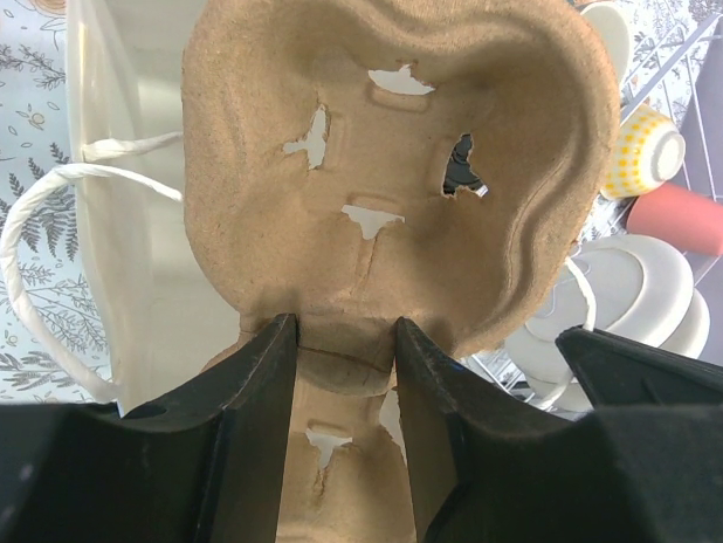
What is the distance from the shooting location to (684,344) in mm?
425

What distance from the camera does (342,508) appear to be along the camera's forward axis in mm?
161

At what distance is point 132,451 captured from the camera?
42 millimetres

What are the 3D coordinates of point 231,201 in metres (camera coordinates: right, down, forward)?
(-0.035, -0.019, 0.122)

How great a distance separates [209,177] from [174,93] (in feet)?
0.99

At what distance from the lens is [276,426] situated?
0.10 meters

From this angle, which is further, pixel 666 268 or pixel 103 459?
pixel 666 268

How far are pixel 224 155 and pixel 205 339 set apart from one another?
353 millimetres

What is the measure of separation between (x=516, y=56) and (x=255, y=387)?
0.310 feet

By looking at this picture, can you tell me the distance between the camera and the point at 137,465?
43 millimetres

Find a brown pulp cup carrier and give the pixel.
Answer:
(393, 164)

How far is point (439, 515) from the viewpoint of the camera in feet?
0.24

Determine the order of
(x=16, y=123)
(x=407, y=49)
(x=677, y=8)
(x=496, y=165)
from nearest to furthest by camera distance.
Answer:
(x=407, y=49)
(x=496, y=165)
(x=16, y=123)
(x=677, y=8)

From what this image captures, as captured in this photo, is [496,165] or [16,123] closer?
[496,165]

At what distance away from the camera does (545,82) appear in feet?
0.36

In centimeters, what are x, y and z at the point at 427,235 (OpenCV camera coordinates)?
(2.3, -1.2, 16.1)

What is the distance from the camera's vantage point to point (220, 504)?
0.06m

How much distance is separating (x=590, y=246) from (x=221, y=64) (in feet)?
1.75
